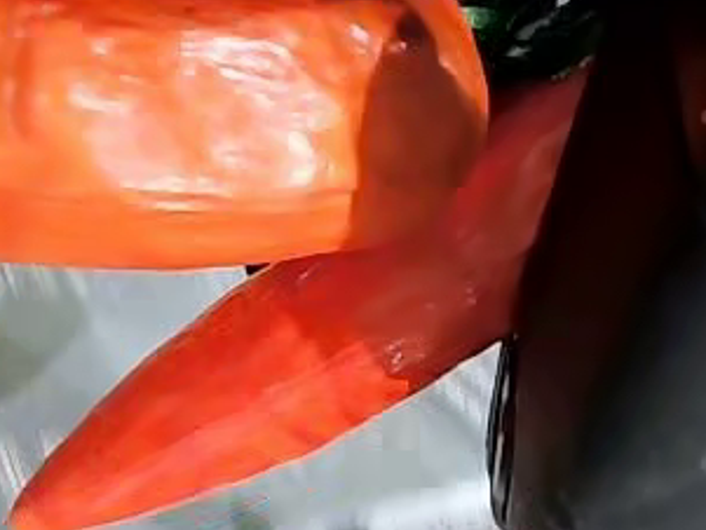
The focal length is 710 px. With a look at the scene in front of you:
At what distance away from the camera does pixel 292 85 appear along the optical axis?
0.07m

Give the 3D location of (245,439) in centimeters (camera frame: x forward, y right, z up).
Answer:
(11.6, -1.6, -2.7)

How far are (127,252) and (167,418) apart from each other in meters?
0.04

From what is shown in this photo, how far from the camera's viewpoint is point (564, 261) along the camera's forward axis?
2.90 inches

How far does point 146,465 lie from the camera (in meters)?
0.12

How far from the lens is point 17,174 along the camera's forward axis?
0.264ft

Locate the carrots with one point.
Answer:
(69, 92)

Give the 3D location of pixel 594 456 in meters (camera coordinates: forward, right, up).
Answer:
(0.078, 0.027, -0.021)

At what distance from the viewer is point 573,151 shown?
0.235 ft

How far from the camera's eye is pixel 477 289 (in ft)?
0.32

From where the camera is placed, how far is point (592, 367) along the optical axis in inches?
2.85

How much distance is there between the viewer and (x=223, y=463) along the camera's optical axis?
0.386ft
